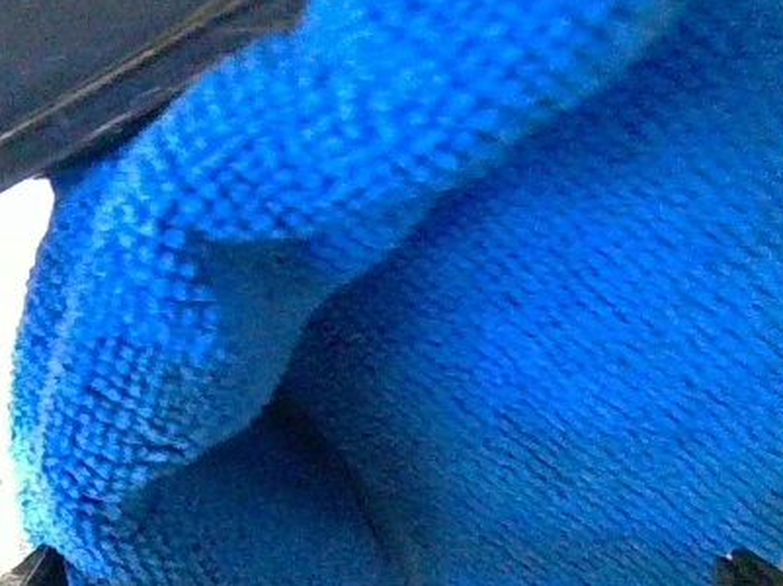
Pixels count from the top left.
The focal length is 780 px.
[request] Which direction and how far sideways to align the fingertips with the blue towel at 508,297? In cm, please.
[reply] Right 1.6 centimetres
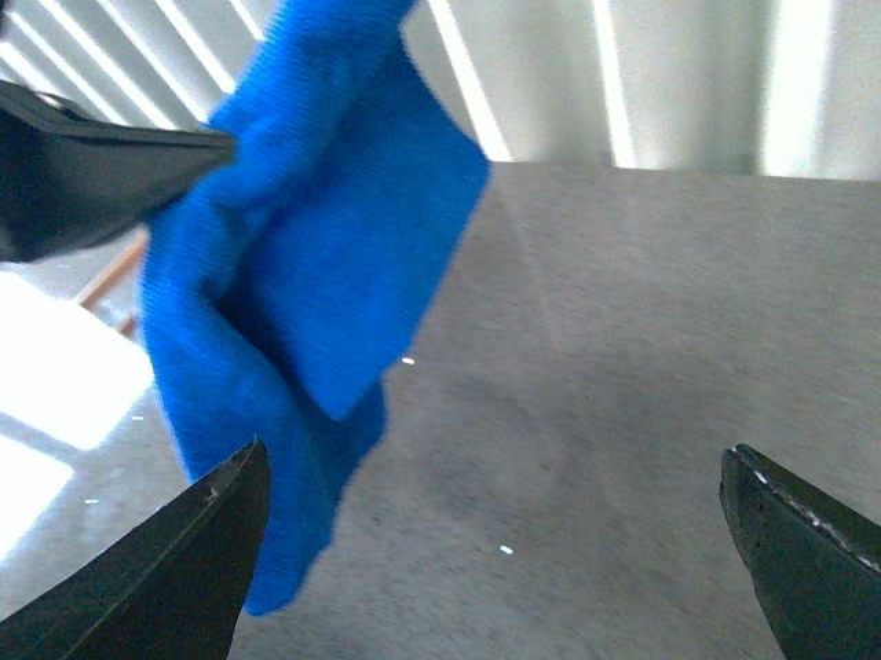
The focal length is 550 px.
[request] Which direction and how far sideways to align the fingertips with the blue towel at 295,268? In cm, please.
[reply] Left 7.3 centimetres
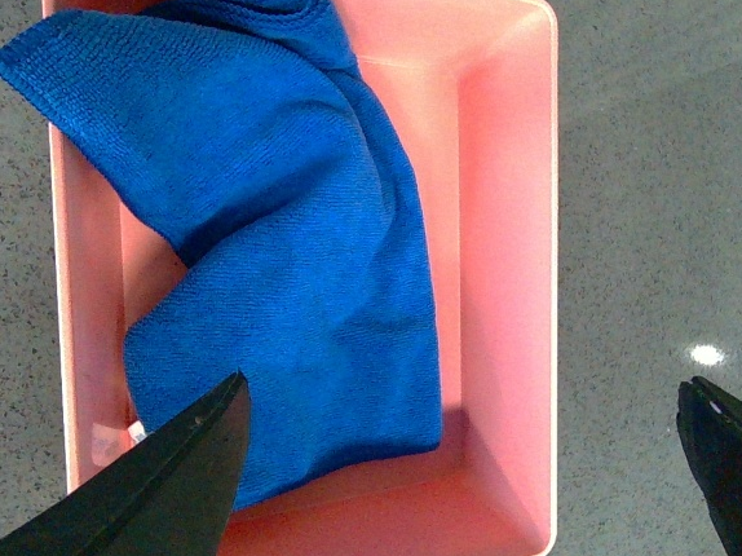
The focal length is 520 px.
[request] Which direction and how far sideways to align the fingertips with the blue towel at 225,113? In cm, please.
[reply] Left 9.9 centimetres
